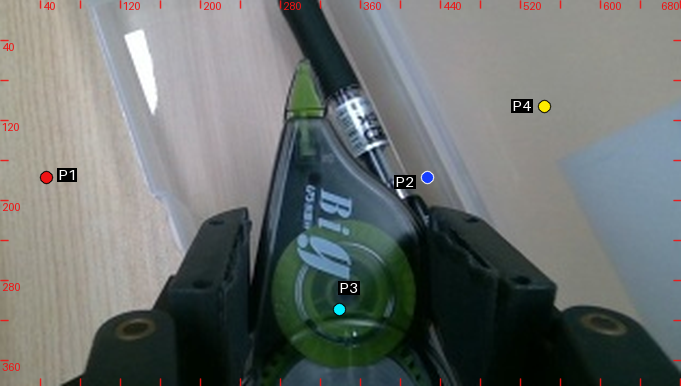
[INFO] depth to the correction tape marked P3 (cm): 8.5
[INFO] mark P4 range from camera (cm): 15.1
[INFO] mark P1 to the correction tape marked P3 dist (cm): 10.1
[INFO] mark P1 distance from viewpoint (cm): 13.1
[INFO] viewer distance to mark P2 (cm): 14.2
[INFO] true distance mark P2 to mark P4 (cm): 4.4
